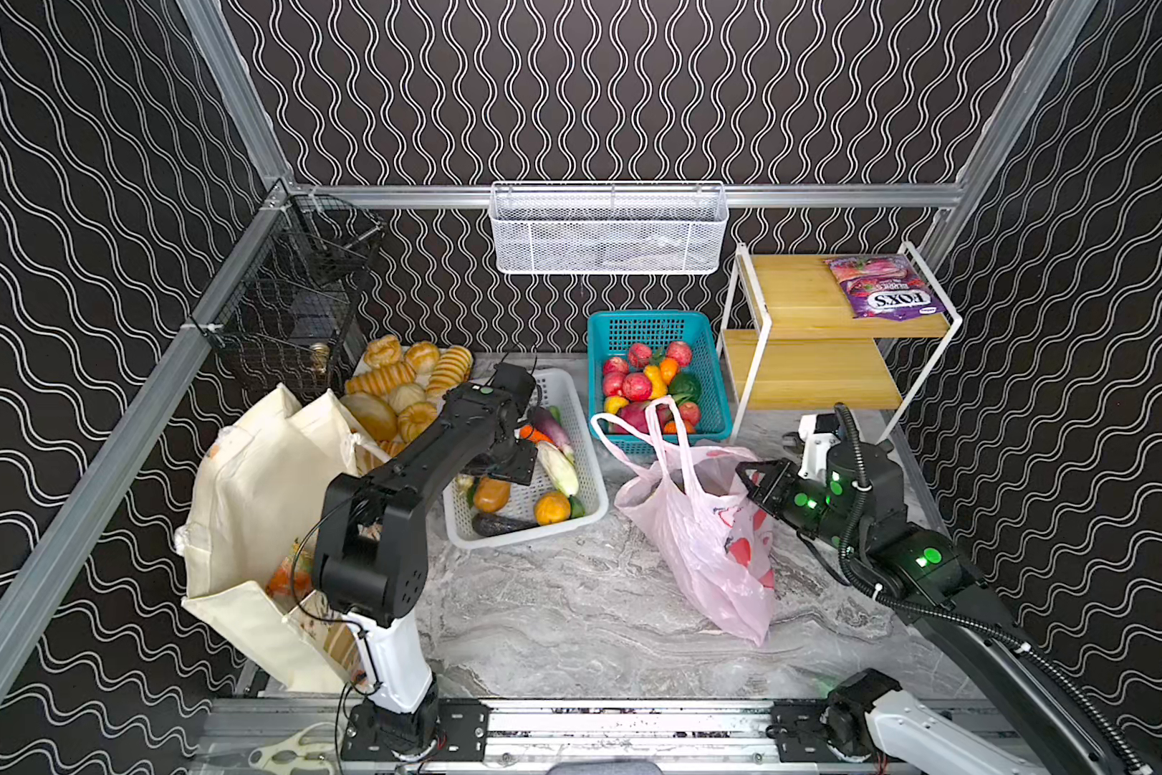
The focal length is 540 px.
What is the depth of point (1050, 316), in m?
0.787
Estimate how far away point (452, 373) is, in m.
1.152
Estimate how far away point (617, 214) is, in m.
0.603
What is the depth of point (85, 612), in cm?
57.9
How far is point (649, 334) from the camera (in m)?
1.192
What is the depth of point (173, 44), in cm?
70.6
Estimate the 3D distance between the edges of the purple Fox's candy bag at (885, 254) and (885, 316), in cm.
12.7
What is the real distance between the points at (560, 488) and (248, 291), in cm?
58.1
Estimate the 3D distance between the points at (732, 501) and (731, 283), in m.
0.452
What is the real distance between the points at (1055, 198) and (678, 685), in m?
0.899
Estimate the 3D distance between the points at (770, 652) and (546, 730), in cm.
36.0
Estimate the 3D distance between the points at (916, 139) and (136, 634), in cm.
133.7
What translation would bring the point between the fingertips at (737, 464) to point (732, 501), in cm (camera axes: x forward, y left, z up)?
-3.6, 1.7, -4.4
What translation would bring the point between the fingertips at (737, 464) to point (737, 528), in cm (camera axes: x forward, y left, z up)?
4.4, -1.2, -9.6
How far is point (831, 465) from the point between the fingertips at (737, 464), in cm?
19.9
